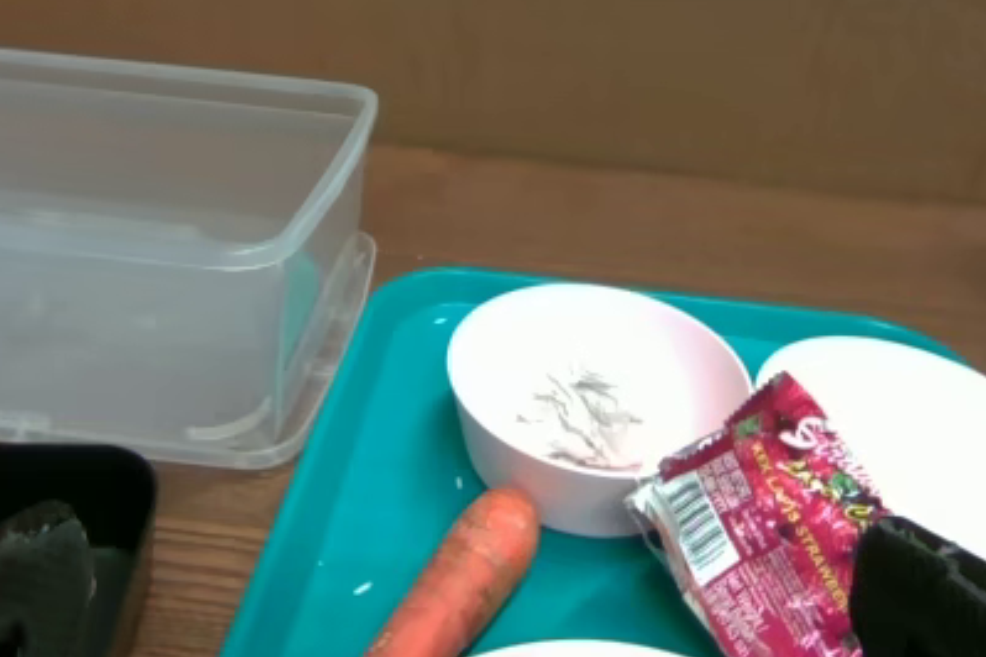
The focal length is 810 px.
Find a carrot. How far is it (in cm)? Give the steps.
Position in the image: (460, 596)
Endpoints: (413, 588), (478, 633)
Span in pixels = √((478 - 413)² + (633 - 588)²) = 79 px
Physical span ≈ 2.4 cm
Distance from the camera = focal length · physical span / span in pixels = 810 · 2.4 / 79 = 24.6 cm
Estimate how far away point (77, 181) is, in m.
0.454
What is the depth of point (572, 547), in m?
0.297
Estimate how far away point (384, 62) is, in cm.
58.2
